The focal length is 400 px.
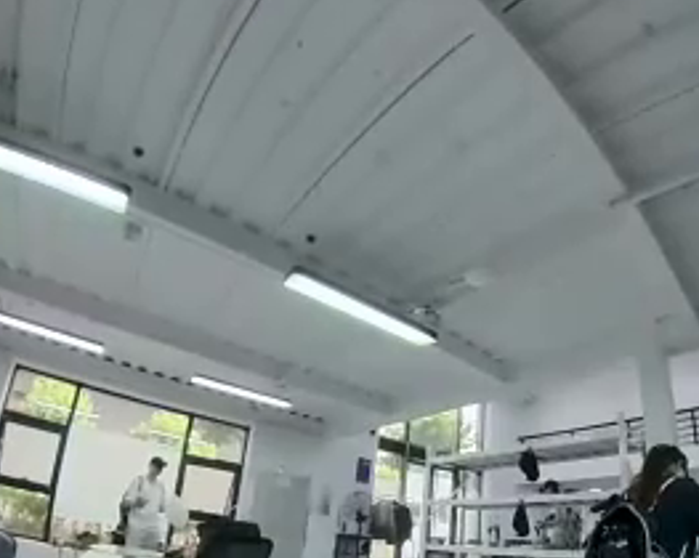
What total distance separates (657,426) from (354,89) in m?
3.124

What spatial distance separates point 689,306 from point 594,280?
0.756 metres

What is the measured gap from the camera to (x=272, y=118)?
2191 mm

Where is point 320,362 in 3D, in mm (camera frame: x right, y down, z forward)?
(-351, 940, 4618)

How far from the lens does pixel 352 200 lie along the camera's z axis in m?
2.569

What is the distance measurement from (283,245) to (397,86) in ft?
4.662

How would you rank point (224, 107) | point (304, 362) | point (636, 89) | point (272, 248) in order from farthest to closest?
1. point (304, 362)
2. point (272, 248)
3. point (224, 107)
4. point (636, 89)

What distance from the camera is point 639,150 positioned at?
71.37 inches

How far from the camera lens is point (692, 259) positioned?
224.5 centimetres

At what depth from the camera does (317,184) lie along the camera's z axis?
250.6cm

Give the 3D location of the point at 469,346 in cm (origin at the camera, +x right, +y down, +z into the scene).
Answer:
(113.3, 61.4, 370.2)

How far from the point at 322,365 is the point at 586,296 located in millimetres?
2986

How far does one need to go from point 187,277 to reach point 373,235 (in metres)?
1.711

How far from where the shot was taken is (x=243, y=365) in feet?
14.629

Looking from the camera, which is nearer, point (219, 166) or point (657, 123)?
point (657, 123)

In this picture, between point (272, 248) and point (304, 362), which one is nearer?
point (272, 248)

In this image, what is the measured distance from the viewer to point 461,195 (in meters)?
2.372

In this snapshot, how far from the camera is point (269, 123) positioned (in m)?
2.214

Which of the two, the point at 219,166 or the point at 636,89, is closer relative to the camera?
the point at 636,89

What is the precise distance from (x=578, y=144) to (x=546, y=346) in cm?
238.8

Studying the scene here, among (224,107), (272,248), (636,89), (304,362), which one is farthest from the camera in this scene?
(304,362)

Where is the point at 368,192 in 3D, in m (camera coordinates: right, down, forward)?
(0.103, -0.515, 2.501)

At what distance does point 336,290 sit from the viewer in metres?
2.631
